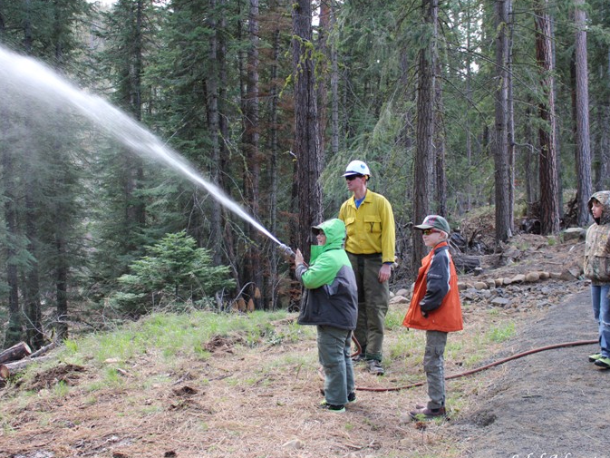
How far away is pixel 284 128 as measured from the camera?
69.1 ft

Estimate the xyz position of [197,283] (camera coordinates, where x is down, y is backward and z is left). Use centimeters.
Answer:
(124, -1186, 247)

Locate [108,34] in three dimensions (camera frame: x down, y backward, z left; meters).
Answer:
(-9.16, -24.41, 9.24)

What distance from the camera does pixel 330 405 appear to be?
5036 millimetres

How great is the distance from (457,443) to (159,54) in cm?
1672

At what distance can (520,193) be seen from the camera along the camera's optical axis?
36.7 metres

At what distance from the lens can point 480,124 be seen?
2066 cm

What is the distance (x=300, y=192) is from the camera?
29.8 feet

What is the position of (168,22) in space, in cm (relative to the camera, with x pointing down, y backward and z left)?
(-726, -1827, 481)

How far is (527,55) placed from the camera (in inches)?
633

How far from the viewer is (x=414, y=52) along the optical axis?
32.1 feet

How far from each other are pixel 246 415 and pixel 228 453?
0.85 metres

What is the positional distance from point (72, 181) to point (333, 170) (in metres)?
15.0

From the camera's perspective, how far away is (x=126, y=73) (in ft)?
78.4

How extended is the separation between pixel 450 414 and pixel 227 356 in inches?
132

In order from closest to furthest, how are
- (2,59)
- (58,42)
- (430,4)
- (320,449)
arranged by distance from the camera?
(320,449) → (430,4) → (2,59) → (58,42)

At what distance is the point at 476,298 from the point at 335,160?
4293 mm

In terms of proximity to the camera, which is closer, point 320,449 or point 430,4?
point 320,449

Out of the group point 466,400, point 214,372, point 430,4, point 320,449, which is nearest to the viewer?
point 320,449

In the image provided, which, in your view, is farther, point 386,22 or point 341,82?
point 341,82

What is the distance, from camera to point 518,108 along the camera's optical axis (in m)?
21.2

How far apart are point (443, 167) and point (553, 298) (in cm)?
663

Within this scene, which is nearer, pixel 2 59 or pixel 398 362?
pixel 398 362
